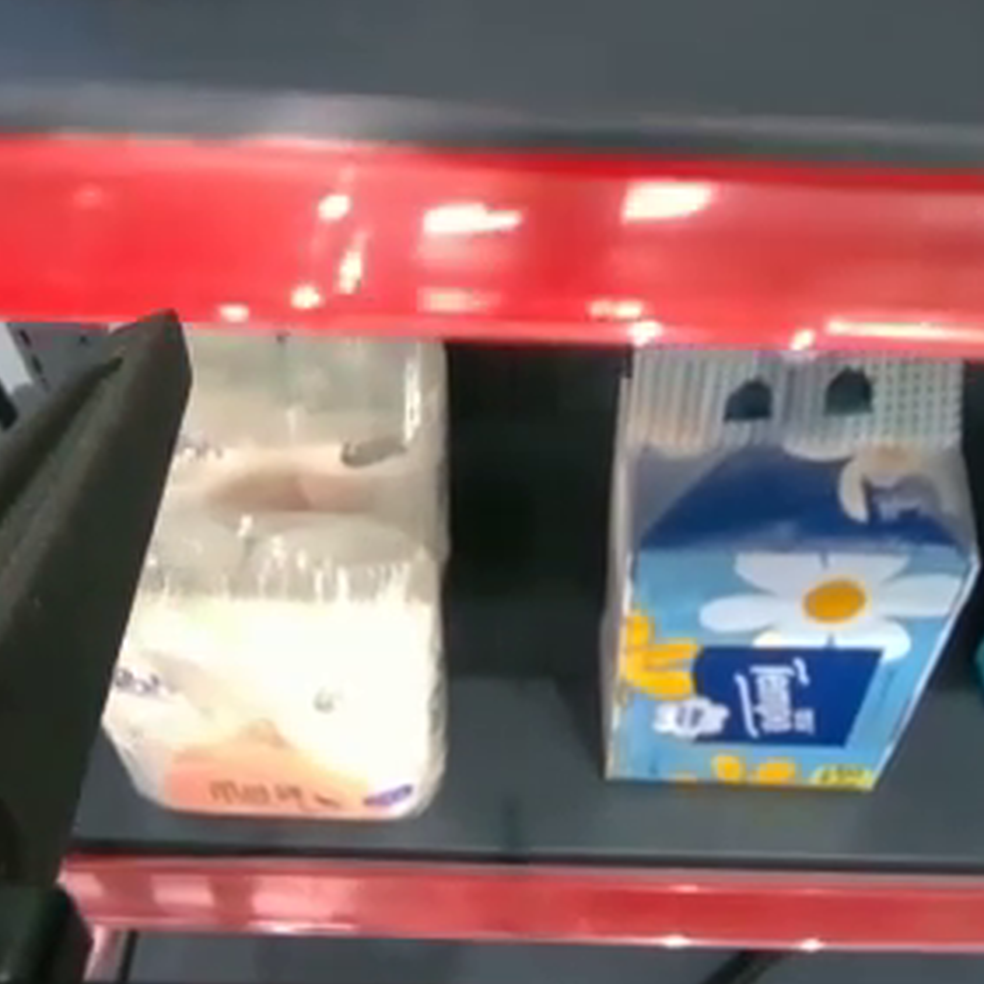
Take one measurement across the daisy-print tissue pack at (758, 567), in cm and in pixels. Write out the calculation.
True size ≈ 13.9 cm
Edge pixels: (613, 561), (970, 578)
Size in pixels = √((970 − 613)² + (578 − 561)²) = 357 px
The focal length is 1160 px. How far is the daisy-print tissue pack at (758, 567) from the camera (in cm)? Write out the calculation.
Distance = focal length × true size ÷ size in pixels = 1160 × 13.9 ÷ 357 = 45.2 cm
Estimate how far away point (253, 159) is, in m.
0.238
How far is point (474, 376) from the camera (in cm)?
71.7
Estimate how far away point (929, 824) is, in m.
0.575
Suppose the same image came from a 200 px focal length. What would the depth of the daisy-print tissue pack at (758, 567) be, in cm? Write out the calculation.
Distance = focal length × true size ÷ size in pixels = 200 × 13.9 ÷ 357 = 7.8 cm
